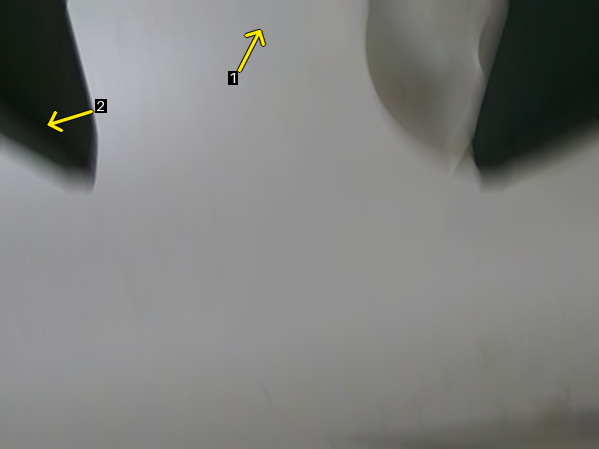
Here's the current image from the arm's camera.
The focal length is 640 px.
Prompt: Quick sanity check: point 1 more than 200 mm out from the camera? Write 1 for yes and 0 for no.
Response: 1

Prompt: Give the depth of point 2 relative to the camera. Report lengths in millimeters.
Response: 116

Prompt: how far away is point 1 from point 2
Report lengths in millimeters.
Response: 276

